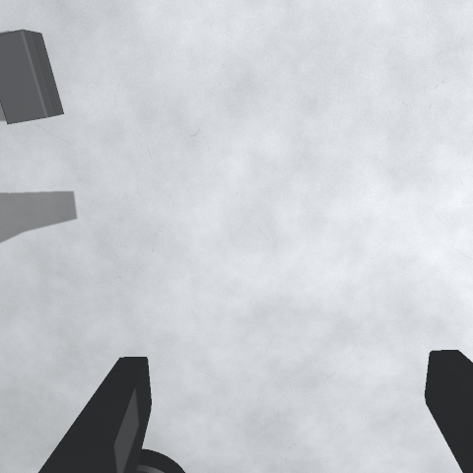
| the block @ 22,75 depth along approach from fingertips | 203 mm. |
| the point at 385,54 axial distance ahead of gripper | 228 mm. |
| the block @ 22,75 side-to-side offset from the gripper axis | Left: 135 mm. |
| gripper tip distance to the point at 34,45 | 263 mm. |
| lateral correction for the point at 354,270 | Right. |
